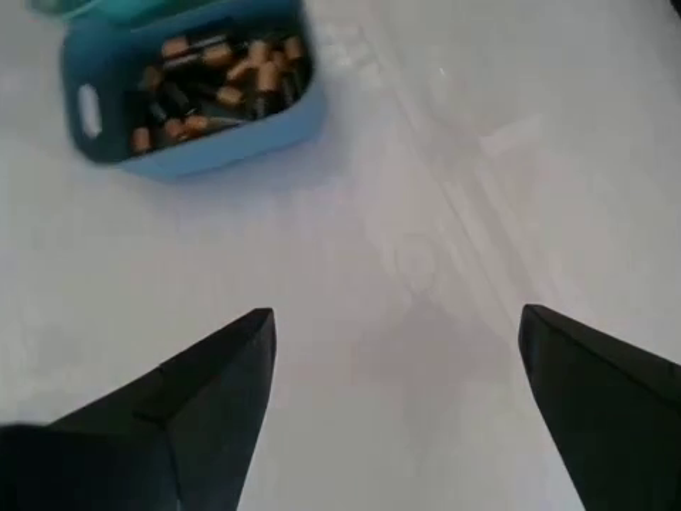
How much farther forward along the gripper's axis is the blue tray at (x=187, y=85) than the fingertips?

The blue tray at (x=187, y=85) is 24.3 cm ahead.

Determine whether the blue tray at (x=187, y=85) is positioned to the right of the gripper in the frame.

no

